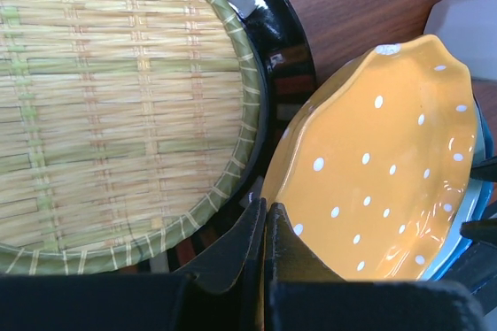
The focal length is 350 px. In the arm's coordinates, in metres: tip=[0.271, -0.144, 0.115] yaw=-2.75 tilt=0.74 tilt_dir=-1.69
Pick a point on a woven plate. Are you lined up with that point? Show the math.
Woven plate: at (128, 87)
Spot straight below the gripper: (227, 168)
Error right in the image ≈ -0.050 m
Error up in the image ≈ 0.049 m
Image right, in the arm's axes = (cos(yaw), sin(yaw)) = (cos(-2.75), sin(-2.75)) = (-0.924, -0.382)
Image up, in the arm's axes = (-sin(yaw), cos(yaw)) = (0.382, -0.924)
Move = error right × image right + error up × image up = -0.050 × (-0.924, -0.382) + 0.049 × (0.382, -0.924) = (0.065, -0.026) m
New position = tip + move = (0.271, -0.144) + (0.065, -0.026) = (0.336, -0.170) m
Distance to move = √(0.065² + (-0.026)²) = 0.070 m
Lined up (within 0.02 m)? 0.070 ≥ 0.02, so no
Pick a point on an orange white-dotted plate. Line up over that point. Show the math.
Orange white-dotted plate: at (368, 171)
Spot straight below the gripper: (227, 168)
Error right in the image ≈ 0.079 m
Error up in the image ≈ -0.001 m
Image right, in the arm's axes = (cos(yaw), sin(yaw)) = (cos(-2.75), sin(-2.75)) = (-0.924, -0.382)
Image up, in the arm's axes = (-sin(yaw), cos(yaw)) = (0.382, -0.924)
Move = error right × image right + error up × image up = 0.079 × (-0.924, -0.382) + (-0.001) × (0.382, -0.924) = (-0.073, -0.029) m
New position = tip + move = (0.271, -0.144) + (-0.073, -0.029) = (0.198, -0.173) m
Distance to move = √((-0.073)² + (-0.029)²) = 0.079 m
Lined up before the move (within 0.02 m)? 0.079 ≥ 0.02, so no
